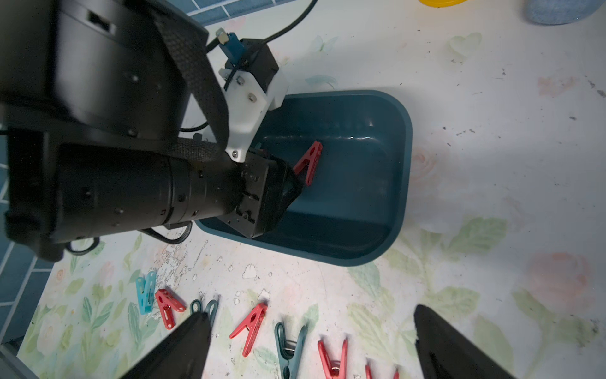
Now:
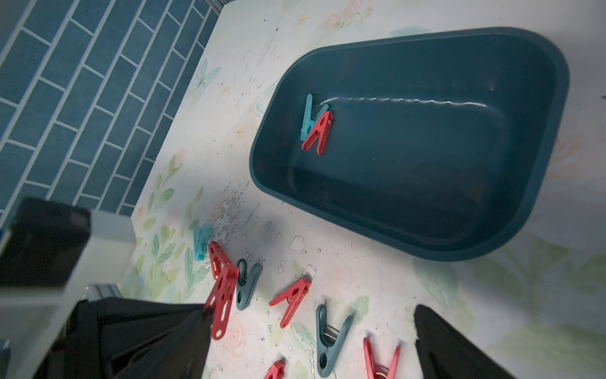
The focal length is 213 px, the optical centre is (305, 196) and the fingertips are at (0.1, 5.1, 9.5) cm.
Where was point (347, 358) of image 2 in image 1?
[307, 364]
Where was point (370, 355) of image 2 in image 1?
[325, 354]
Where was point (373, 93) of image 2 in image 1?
[295, 132]
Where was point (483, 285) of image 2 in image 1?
[396, 272]
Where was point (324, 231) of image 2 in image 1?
[273, 254]
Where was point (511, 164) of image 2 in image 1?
[398, 179]
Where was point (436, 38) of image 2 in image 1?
[331, 95]
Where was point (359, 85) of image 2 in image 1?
[283, 126]
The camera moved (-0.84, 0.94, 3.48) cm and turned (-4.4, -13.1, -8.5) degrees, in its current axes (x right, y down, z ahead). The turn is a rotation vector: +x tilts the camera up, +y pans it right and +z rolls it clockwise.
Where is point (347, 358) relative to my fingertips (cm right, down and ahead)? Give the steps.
Match in image 1: (307, 364)
Lens distortion: small, but non-square pixels can throw off triangulation
Estimated depth ≈ 20.4 cm
Right of the camera ≈ 4.0 cm
Down from the camera ≈ 14.5 cm
Offset = (right, down, depth) - fingertips = (4.0, 14.5, 20.4) - (0.1, 5.1, 9.5) = (3.9, 9.4, 10.9) cm
Between the fingers? no
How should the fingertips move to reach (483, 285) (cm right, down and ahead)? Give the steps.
Match in image 1: (396, 272)
Lens distortion: small
Corrected for the turn = (396, 272) rotated by (4.4, 13.1, 8.5) degrees = (444, 280)
Parallax in x = 444 - 483 = -39 px
Pixels from centre = 444 - 305 = 139 px
Depth = (focal length * move right - pixels from centre * move ahead) / parallax = (213 * (-0.84) - 139 * 3.48) / (-39) = (-178.92 - 483.72) / (-39) = -662.64 / (-39) = 17.0 cm
Right of the camera ≈ 14.2 cm
Down from the camera ≈ 6.6 cm
Offset = (right, down, depth) - fingertips = (14.2, 6.6, 17.0) - (0.1, 5.1, 9.5) = (14.1, 1.5, 7.5) cm
Between the fingers? no
